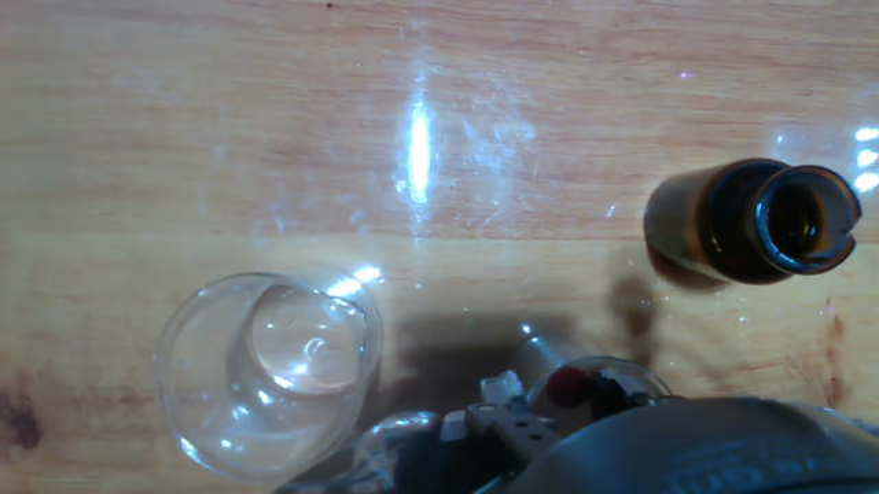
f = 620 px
To fit around the amber-brown bottle, the fingers should spread two inches.
